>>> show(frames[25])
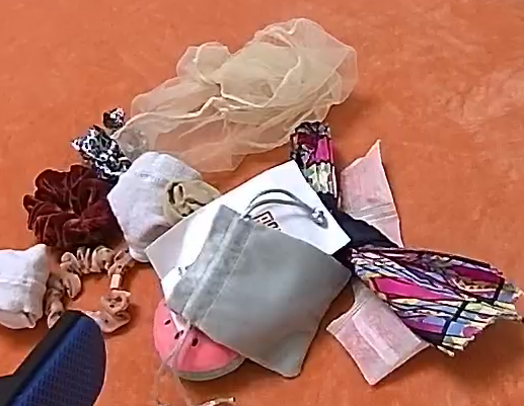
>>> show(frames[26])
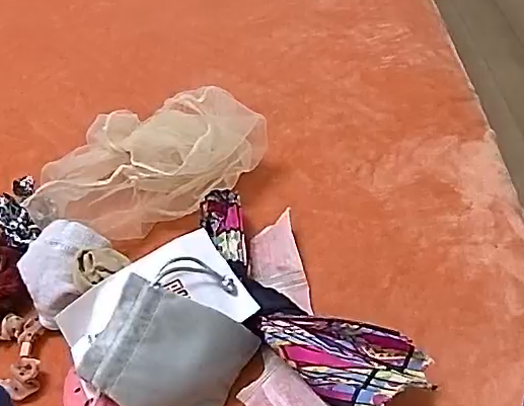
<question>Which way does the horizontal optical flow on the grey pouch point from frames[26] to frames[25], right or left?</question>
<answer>right</answer>
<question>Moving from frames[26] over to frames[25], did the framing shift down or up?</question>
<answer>down</answer>
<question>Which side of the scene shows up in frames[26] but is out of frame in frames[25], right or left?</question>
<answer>right</answer>
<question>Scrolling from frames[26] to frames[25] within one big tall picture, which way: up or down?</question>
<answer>down</answer>
